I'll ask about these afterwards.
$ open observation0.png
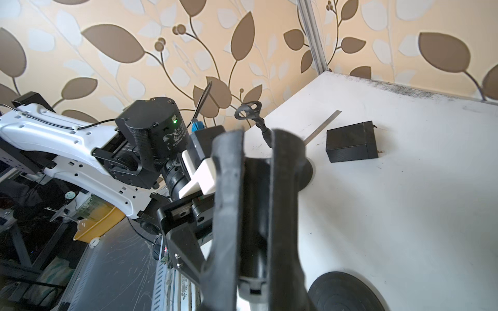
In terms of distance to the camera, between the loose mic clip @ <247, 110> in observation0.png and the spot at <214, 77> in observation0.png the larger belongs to the spot at <214, 77> in observation0.png.
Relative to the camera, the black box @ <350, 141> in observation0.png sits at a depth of 39.1 cm.
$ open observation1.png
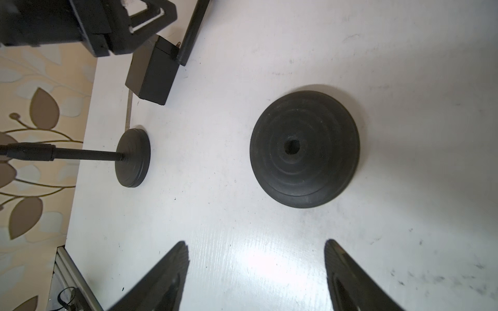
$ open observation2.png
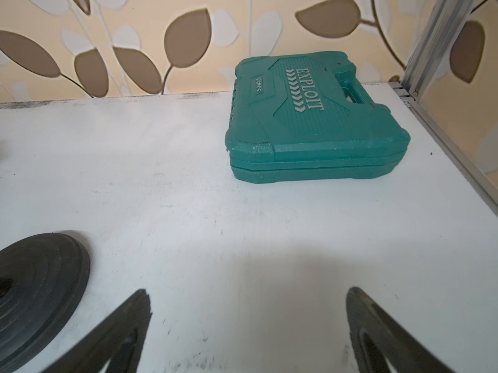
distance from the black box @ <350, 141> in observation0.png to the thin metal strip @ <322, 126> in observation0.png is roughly 15.1 cm
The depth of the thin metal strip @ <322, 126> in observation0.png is 53.3 cm.
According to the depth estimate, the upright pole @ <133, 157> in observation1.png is 34.0 cm from the camera.
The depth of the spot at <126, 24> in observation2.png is 36.4 cm.
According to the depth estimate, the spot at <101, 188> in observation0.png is 40.4 cm from the camera.
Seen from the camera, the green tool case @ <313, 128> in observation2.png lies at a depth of 22.8 cm.
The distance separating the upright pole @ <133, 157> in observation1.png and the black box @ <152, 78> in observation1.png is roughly 14.8 cm.
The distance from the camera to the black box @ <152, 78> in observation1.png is 29.5 cm.
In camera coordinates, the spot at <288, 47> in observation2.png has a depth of 39.2 cm.
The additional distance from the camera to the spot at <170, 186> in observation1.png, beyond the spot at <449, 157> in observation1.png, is 16.7 cm.
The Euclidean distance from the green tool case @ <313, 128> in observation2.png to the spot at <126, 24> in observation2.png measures 38.4 cm.
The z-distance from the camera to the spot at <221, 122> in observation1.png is 24.7 cm.
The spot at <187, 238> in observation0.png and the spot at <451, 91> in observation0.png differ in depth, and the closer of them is the spot at <187, 238> in observation0.png.
